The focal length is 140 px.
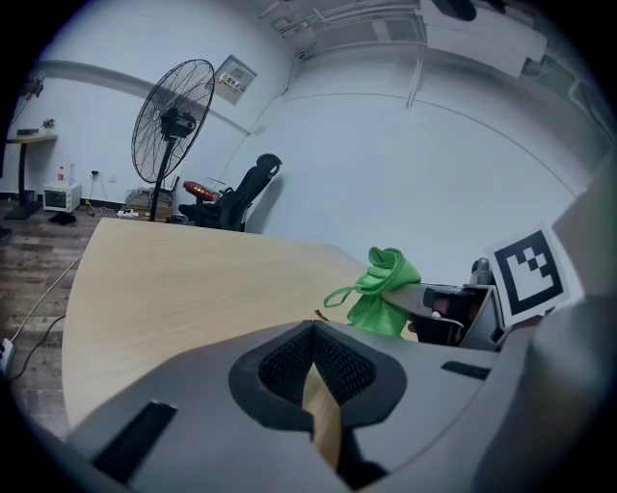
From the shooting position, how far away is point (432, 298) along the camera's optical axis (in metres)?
0.12

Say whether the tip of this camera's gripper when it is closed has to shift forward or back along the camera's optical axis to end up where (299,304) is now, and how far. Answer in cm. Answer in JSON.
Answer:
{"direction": "forward", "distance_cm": 13.1}

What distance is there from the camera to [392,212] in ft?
2.79

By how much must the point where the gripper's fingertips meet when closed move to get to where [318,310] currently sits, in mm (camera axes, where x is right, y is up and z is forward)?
(6, -59, 137)

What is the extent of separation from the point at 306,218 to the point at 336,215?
27.1cm

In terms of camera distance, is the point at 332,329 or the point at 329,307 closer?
the point at 332,329

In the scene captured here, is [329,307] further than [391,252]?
Yes

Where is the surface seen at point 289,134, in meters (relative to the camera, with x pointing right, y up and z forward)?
(-0.234, 1.248, 1.353)

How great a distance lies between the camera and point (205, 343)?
0.11 meters

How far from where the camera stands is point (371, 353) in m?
0.07

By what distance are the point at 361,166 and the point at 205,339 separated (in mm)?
1201

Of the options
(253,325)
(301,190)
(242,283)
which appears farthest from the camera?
(301,190)

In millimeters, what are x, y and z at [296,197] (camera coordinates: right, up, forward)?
(-130, 446, 1260)

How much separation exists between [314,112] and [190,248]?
1754 millimetres

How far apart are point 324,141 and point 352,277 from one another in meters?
1.24

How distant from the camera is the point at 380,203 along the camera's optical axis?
0.89 metres

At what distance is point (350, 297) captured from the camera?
1.170 feet

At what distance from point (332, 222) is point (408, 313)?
38.25 inches

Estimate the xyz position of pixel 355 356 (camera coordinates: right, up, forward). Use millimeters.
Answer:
(26, -64, 71)

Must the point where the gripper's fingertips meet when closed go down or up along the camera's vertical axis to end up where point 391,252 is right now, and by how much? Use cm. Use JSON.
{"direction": "up", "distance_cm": 4.7}

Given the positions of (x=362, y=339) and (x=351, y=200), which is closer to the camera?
(x=362, y=339)

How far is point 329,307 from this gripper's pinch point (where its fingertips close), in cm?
16.5

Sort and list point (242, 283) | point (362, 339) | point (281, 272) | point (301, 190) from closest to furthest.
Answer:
point (362, 339) → point (242, 283) → point (281, 272) → point (301, 190)

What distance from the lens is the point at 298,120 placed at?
130.7 cm

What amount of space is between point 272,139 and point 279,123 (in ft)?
0.78

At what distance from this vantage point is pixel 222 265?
0.23 meters

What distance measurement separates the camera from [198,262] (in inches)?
7.95
